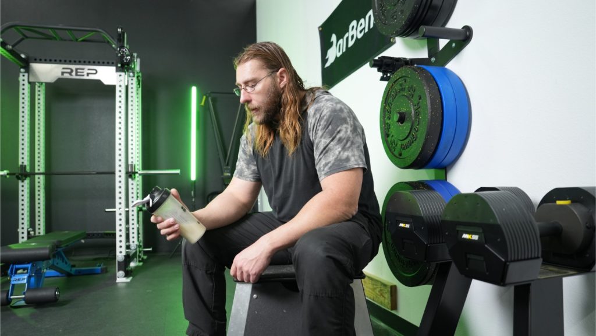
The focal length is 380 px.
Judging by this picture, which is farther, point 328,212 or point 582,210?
point 328,212

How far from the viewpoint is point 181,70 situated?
160 inches

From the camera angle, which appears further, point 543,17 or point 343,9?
point 343,9

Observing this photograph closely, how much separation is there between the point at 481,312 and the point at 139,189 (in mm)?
3162

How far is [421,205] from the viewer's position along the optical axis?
95 centimetres

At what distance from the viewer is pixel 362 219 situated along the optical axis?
1.15m

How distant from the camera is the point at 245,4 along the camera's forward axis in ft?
14.3

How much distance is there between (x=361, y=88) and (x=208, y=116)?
100.0 inches

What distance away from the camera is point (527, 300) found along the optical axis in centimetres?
73

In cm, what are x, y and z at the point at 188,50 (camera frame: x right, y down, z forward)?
(-120, -128, 409)

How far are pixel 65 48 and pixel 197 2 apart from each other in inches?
56.5

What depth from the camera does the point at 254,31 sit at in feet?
14.3

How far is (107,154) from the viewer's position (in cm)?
382

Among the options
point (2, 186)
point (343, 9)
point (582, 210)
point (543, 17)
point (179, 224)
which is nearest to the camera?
point (582, 210)

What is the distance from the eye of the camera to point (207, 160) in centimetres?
407

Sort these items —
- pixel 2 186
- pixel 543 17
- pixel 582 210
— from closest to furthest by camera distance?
pixel 582 210 → pixel 543 17 → pixel 2 186

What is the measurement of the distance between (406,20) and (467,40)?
0.66ft

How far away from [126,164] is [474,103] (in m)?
3.52

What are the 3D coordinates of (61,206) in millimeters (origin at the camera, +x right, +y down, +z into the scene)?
(-2334, 377, 3711)

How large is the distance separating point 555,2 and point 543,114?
26cm

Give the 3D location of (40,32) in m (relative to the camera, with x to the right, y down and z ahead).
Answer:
(-2.14, -1.12, 3.12)

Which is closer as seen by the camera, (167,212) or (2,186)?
(167,212)

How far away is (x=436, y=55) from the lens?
1.32 m
